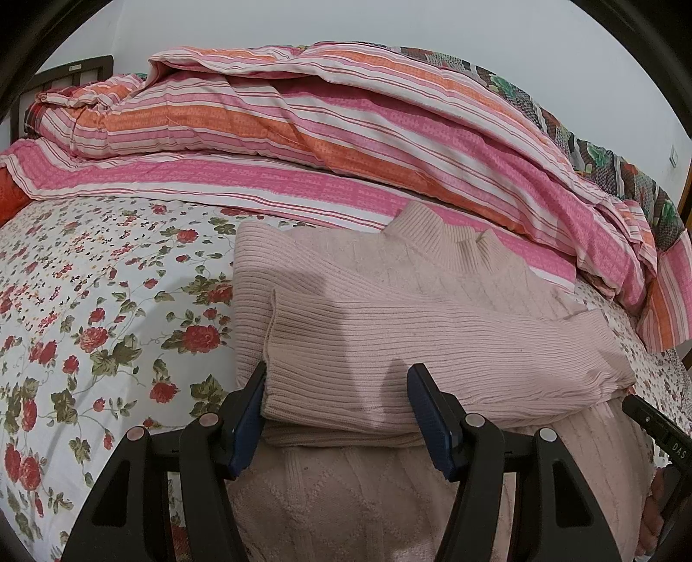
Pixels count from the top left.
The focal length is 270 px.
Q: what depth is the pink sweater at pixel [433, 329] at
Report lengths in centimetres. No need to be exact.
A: It's about 14 cm away.
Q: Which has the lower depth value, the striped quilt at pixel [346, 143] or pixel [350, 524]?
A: Pixel [350, 524], I think.
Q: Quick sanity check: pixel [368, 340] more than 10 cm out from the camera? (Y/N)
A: Y.
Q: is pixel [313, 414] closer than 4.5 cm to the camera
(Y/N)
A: N.
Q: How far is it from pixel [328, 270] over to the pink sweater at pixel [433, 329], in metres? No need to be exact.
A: My estimate is 0.07 m.
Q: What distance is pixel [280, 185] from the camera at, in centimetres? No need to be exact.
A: Its depth is about 28 cm.
